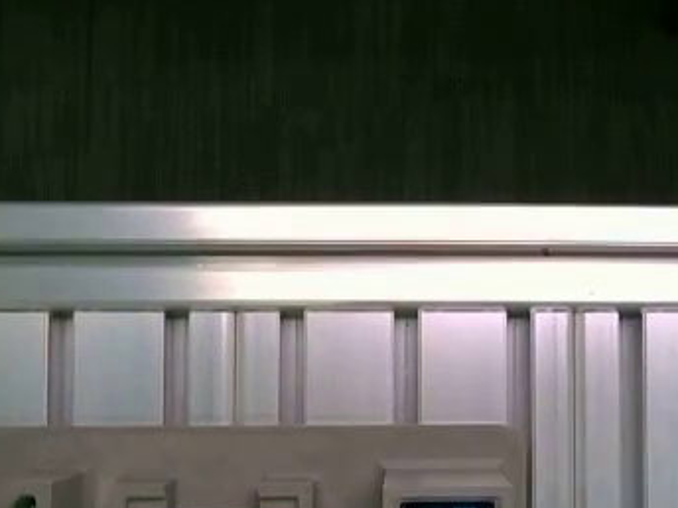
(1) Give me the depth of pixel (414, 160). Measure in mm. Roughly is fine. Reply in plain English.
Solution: Pixel (414, 160) sits about 1108 mm away.
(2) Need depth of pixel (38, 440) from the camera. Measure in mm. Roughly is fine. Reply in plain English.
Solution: Depth: 267 mm.
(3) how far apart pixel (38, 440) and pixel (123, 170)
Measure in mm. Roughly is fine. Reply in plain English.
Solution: roughly 914 mm
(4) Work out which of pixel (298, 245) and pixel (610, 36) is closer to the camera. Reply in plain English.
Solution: The closer one is pixel (298, 245).
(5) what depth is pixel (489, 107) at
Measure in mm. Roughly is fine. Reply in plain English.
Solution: Roughly 1109 mm.
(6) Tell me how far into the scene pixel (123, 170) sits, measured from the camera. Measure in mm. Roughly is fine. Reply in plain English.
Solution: Depth: 1143 mm.
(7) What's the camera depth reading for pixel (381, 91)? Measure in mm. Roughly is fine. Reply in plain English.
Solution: About 1126 mm.
